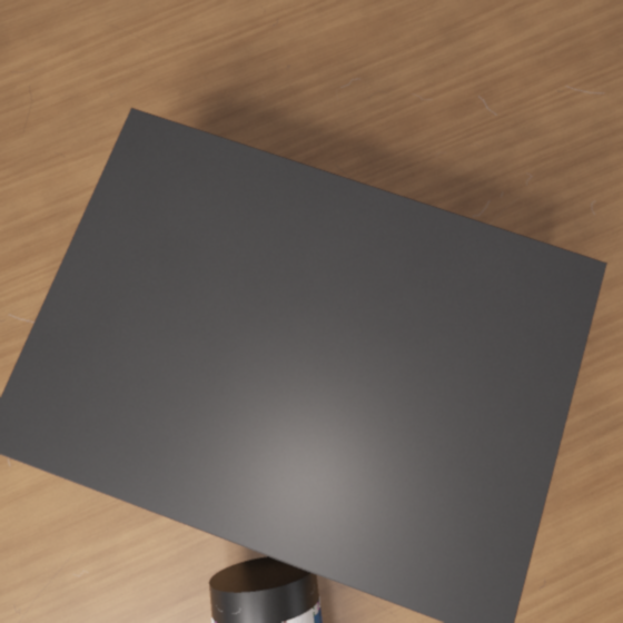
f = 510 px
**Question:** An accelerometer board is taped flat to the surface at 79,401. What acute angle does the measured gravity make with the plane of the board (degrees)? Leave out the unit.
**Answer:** 90

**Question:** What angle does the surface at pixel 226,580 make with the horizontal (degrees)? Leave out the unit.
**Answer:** 90

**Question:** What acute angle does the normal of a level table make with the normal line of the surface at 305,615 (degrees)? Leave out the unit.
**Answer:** 49

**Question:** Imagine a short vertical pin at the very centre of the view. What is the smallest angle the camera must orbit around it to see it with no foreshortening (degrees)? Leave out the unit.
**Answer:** 80

